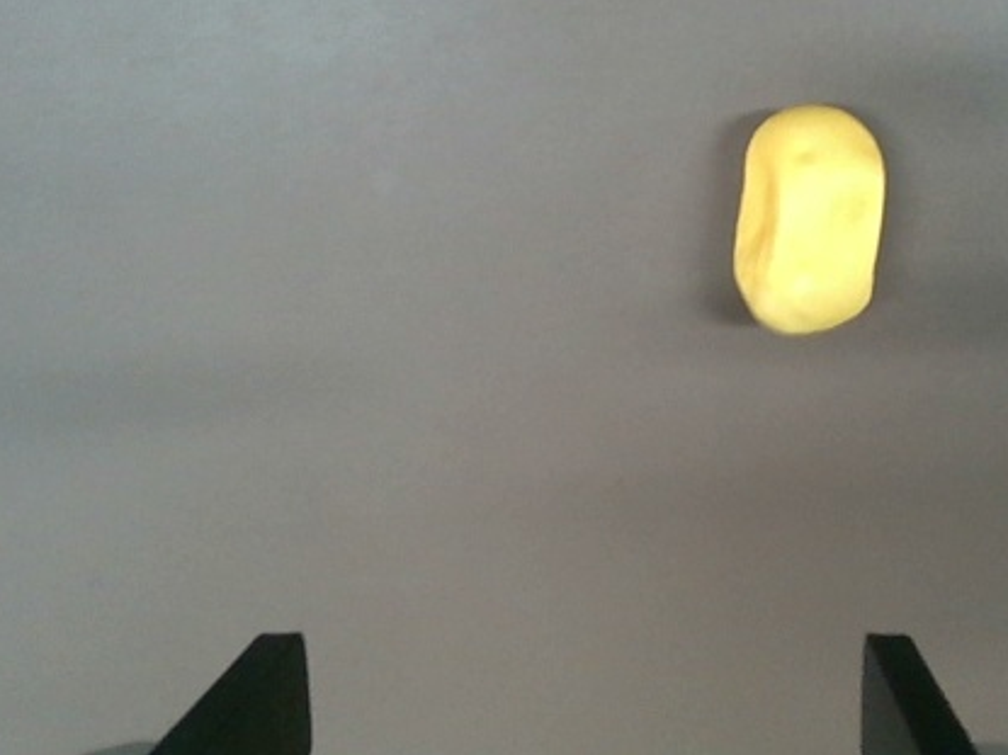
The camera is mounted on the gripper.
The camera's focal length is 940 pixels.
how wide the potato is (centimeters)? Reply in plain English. I'd estimate 5.6 cm.
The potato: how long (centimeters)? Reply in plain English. That's around 9.1 cm.
